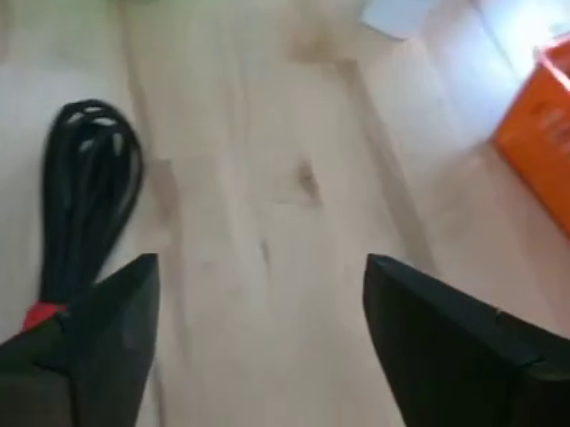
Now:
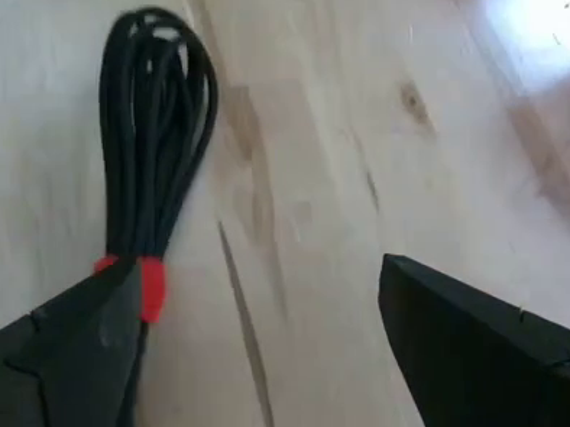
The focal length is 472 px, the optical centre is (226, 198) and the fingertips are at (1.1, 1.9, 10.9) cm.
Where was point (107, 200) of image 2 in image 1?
[44, 257]
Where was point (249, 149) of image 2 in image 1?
[168, 215]
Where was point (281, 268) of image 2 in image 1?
[185, 317]
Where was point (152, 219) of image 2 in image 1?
[78, 273]
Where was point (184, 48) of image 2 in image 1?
[117, 133]
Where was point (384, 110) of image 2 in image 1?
[282, 185]
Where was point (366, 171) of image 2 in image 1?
[262, 237]
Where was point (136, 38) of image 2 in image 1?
[77, 123]
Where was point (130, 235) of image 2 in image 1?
[59, 285]
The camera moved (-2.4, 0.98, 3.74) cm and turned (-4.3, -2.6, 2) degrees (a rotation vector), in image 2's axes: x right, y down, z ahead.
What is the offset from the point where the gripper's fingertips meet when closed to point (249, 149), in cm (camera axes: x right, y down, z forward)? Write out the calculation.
Same point in image 1: (168, 215)
Lens distortion: small
With the camera's turn undone = (168, 215) rotated by (4.3, 2.6, -2) degrees = (190, 181)
Disparity in x = 190 − 249 = -59 px
Pixels from centre = 190 − 226 = -36 px
Depth = (focal length × move right − pixels from centre × move ahead) ÷ disparity = (472 × (-2.4) − (-36) × 3.74) ÷ (-59) = (-1132.8 − (-134.64)) ÷ (-59) = -998.16 ÷ (-59) = 16.9 cm
Right of the camera = (x − centre x) × depth ÷ focal length = (249 − 226) × 16.9 ÷ 472 = 0.8 cm
Down from the camera = (y − centre y) × depth ÷ focal length = (149 − 198) × 16.9 ÷ 472 = -1.8 cm
Offset = (right, down, depth) − fingertips = (0.8, -1.8, 16.9) − (1.1, 1.9, 10.9) = (-0.3, -3.7, 6.0) cm
Between the fingers? no
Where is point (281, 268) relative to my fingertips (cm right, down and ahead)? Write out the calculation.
Same point in image 1: (185, 317)
Lens distortion: small
With the camera's turn undone = (185, 317) rotated by (4.3, 2.6, -2) degrees = (210, 281)
Disparity in x = 210 − 281 = -71 px
Pixels from centre = 210 − 226 = -16 px
Depth = (focal length × move right − pixels from centre × move ahead) ÷ disparity = (472 × (-2.4) − (-16) × 3.74) ÷ (-71) = (-1132.8 − (-59.84)) ÷ (-71) = -1072.96 ÷ (-71) = 15.1 cm
Right of the camera = (x − centre x) × depth ÷ focal length = (281 − 226) × 15.1 ÷ 472 = 1.8 cm
Down from the camera = (y − centre y) × depth ÷ focal length = (268 − 198) × 15.1 ÷ 472 = 2.2 cm
Offset = (right, down, depth) − fingertips = (1.8, 2.2, 15.1) − (1.1, 1.9, 10.9) = (0.7, 0.3, 4.2) cm
Between the fingers? no
